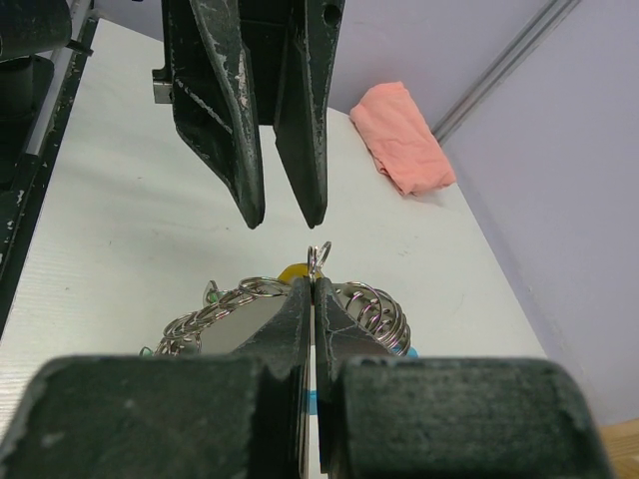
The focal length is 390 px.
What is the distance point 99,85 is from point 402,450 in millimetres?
560

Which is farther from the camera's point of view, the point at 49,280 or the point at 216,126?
the point at 49,280

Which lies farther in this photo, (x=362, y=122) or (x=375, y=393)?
(x=362, y=122)

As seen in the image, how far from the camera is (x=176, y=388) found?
1.28 inches

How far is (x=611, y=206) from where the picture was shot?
1.949 feet

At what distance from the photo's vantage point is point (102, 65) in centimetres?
49.4

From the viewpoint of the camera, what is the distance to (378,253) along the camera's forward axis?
552mm

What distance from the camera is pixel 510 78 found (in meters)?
0.78

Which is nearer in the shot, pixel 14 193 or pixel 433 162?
pixel 14 193

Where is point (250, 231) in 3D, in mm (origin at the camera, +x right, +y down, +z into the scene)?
(-80, -11, 454)

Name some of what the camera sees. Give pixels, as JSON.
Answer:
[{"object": "keyring", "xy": [319, 254]}]

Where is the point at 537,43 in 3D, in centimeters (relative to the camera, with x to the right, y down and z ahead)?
(41.9, -37.9, 74.0)

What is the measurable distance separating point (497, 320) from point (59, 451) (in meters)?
0.66

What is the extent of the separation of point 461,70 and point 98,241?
0.75 m

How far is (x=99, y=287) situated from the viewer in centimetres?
33.0

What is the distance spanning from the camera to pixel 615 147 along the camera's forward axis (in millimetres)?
601

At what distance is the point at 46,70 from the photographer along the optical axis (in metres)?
0.43

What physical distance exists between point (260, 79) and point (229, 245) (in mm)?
266
